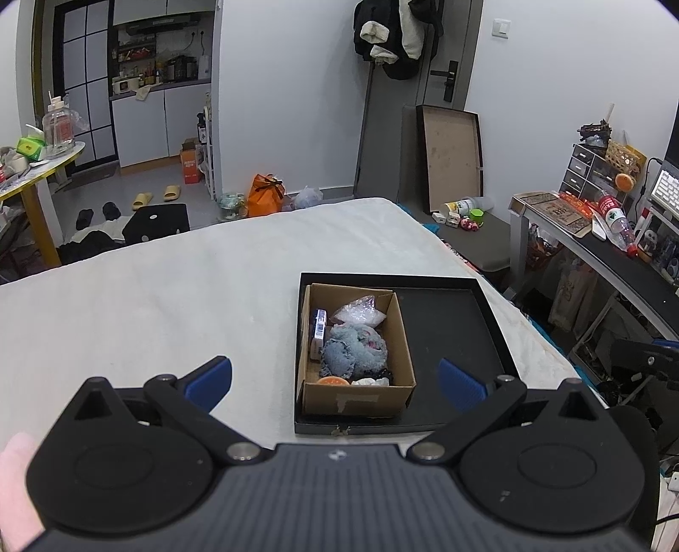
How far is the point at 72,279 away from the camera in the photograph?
0.561 m

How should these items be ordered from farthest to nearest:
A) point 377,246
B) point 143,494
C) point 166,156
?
point 166,156 → point 377,246 → point 143,494

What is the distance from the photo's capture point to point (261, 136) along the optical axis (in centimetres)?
144.4

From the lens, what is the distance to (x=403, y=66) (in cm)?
115.6

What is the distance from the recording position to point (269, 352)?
0.495m

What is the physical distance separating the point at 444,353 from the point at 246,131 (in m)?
1.386

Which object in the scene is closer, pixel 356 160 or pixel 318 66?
pixel 318 66

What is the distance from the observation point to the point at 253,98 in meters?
1.305

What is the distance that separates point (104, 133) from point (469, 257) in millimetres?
2990

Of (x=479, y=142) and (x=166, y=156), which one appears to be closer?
(x=479, y=142)

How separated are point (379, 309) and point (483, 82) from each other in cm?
102.5

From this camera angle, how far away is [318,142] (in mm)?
1615

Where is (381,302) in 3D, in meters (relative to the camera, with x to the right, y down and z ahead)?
(0.074, 0.031, 0.505)

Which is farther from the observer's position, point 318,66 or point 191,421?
point 318,66

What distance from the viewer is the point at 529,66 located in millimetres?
724

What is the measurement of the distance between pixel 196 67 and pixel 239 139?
1.349m

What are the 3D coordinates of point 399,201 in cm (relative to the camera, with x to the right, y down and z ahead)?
(21.1, -27.2, 101.1)

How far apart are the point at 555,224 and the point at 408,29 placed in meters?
1.037

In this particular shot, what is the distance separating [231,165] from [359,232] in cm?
100.0

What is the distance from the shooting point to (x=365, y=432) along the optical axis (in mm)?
389

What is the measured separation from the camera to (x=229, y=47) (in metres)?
1.078

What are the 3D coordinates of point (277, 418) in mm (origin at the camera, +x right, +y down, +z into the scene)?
(-81, 188, 406)

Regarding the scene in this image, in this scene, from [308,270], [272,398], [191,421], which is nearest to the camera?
[191,421]
